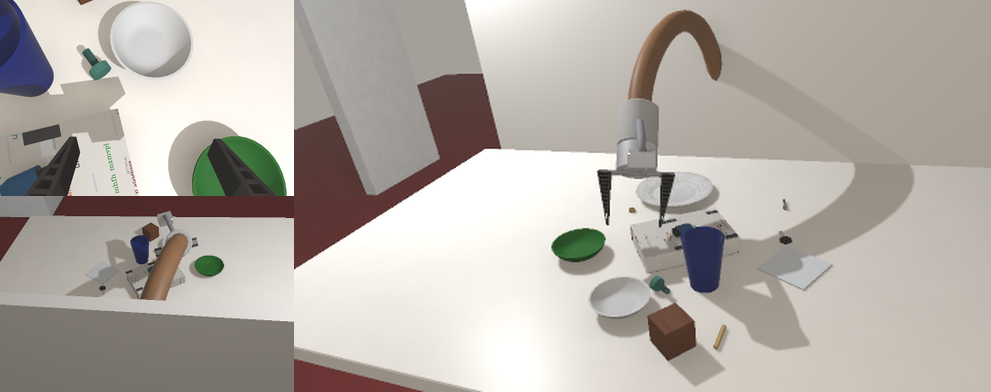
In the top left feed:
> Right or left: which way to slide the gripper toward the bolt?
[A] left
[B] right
A
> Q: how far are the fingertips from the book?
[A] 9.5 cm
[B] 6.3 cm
A
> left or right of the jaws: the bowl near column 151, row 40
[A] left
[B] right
B
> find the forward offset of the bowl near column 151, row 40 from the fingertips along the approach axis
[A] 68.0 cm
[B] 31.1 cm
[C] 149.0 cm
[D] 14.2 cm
D
